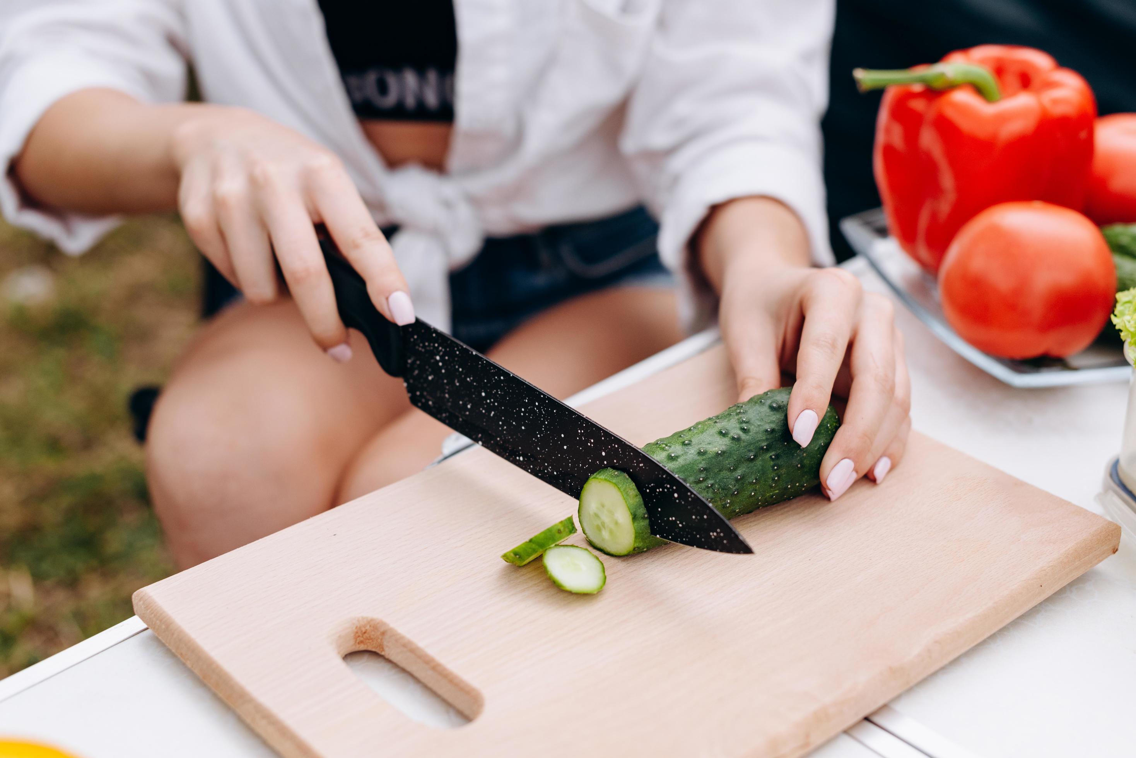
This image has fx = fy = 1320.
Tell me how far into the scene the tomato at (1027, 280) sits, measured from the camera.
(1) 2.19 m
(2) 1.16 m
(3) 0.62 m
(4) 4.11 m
(3)
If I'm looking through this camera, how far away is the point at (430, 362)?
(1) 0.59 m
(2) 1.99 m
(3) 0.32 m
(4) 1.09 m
(1)
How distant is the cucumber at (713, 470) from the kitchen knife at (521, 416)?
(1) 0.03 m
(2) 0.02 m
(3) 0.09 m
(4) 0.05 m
(3)
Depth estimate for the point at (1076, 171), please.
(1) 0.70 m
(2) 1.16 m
(1)
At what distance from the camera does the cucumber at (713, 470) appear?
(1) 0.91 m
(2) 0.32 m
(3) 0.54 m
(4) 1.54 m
(3)
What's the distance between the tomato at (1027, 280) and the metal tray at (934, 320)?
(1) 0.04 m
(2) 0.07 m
(2)
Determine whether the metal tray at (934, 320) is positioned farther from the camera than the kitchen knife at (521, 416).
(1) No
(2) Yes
(2)
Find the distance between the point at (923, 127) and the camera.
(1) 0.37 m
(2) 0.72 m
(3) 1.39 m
(2)
